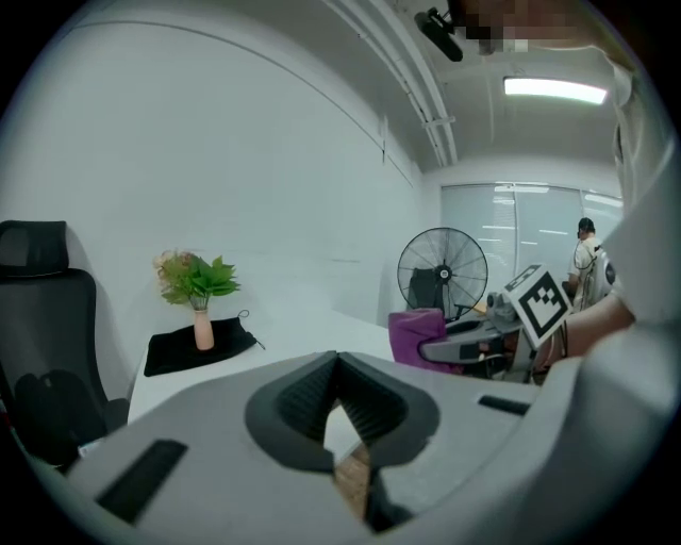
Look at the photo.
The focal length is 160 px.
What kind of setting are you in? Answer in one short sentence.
You are in an indoor, office-like room with white walls and a white table.
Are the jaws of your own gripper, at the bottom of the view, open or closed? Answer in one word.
Closed
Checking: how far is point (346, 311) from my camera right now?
1.116 m
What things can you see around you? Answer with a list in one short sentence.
There is a vase of flowers, a black cloth or bag, a purple cloth, another gripper with a black-and-white marker, a large fan, a black office chair and people.
